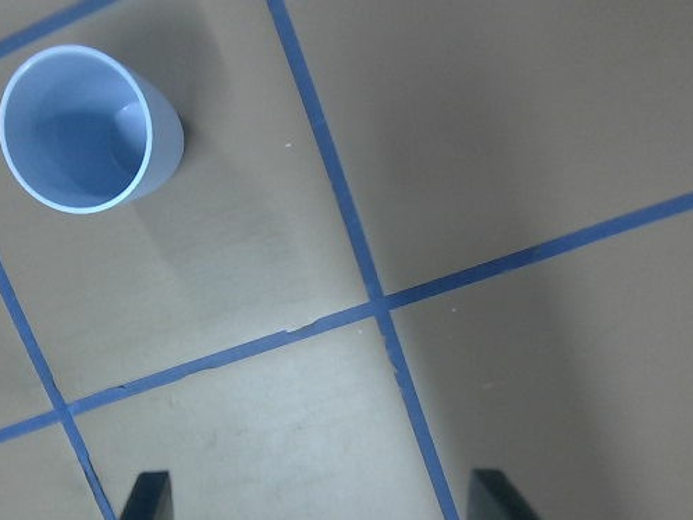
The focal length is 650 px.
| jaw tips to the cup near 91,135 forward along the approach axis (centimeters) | 26 |
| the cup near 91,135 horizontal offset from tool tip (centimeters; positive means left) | 13 |
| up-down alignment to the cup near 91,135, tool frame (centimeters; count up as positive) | 11 |
